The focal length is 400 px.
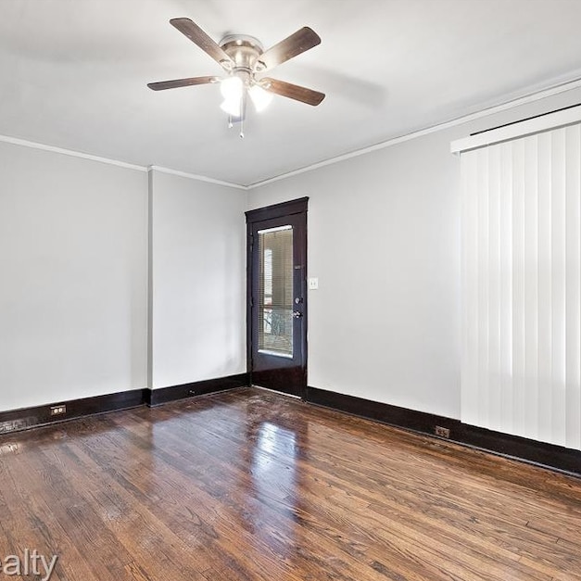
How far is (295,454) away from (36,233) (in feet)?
10.1

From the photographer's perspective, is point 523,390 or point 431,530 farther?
point 523,390

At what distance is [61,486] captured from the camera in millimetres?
2495

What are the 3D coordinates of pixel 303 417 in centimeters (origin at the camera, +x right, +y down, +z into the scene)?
(13, 126, 391)

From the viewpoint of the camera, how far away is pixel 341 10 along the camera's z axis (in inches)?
78.1

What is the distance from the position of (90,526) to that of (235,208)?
391 centimetres

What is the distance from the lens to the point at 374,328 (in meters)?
3.80

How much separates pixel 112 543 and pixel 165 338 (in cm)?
265

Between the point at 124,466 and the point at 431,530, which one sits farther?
the point at 124,466

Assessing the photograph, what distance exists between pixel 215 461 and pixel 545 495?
2.13m

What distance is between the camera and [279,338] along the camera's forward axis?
4835 millimetres

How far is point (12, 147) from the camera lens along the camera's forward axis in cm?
360

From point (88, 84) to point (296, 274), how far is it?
8.82 ft

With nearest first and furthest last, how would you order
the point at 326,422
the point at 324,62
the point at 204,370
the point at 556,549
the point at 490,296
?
the point at 556,549 < the point at 324,62 < the point at 490,296 < the point at 326,422 < the point at 204,370

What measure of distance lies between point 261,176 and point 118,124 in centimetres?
189

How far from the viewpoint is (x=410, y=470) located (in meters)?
2.72

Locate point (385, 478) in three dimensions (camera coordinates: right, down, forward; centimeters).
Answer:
(63, 124, 260)

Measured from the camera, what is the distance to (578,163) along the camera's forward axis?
257cm

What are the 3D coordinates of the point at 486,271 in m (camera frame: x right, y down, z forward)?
(1.47, -0.14, 2.97)

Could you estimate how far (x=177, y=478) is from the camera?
102 inches

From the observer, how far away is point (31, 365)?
3.66 meters

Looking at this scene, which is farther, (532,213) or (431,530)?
(532,213)

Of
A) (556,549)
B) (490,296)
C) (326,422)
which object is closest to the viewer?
(556,549)
